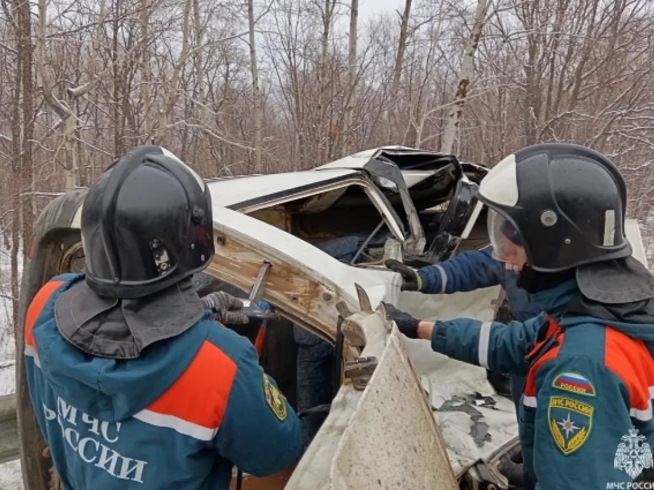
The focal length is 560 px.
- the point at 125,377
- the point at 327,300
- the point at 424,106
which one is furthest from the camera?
the point at 424,106

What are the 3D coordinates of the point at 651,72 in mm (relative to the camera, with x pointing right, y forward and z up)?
(6200, 10670, 3288)

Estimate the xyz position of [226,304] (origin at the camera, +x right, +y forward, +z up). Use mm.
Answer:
(-340, 1885, -199)

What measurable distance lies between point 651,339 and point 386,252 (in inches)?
68.4

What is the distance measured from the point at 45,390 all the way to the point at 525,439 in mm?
1415

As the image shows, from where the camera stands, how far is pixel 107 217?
4.46ft

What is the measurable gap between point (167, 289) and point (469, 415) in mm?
2120

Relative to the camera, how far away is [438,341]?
7.25ft

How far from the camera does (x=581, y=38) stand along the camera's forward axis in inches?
383

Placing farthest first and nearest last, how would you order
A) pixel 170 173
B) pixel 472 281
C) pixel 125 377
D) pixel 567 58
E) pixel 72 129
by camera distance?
1. pixel 567 58
2. pixel 72 129
3. pixel 472 281
4. pixel 170 173
5. pixel 125 377

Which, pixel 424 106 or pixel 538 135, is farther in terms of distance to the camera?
pixel 424 106

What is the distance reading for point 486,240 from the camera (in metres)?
4.08

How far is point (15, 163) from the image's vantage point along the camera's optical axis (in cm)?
859

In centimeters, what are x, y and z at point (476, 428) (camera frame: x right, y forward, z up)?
(76, 284, -94)

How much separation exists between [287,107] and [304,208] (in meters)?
9.72

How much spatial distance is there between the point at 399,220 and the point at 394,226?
0.12 m

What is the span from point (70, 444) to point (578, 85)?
445 inches

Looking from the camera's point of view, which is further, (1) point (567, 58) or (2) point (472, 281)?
(1) point (567, 58)

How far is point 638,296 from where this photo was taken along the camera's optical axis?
4.93ft

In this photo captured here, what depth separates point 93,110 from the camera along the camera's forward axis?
13728 mm

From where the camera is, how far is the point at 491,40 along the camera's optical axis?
1142 cm

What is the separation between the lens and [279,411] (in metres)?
1.43

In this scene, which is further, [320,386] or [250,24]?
[250,24]
